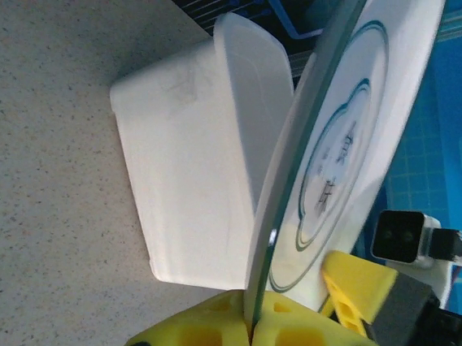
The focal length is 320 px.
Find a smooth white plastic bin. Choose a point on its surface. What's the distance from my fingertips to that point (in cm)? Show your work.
Where the fingertips would meet: at (249, 310), depth ≈ 9.3 cm
Smooth white plastic bin: at (201, 115), depth ≈ 32.4 cm
Ahead = object depth - fingertip depth = 32.4 - 9.3 = 23.1 cm
Right of the fingertips ≈ -4.7 cm
Down from the fingertips ≈ -11.5 cm
Total distance = √(ahead² + right² + down²) = √(23.1² + (-4.7)² + (-11.5)²) = 26.2 cm
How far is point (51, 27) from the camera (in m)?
0.328
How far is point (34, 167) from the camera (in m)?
0.300
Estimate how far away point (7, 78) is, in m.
0.285
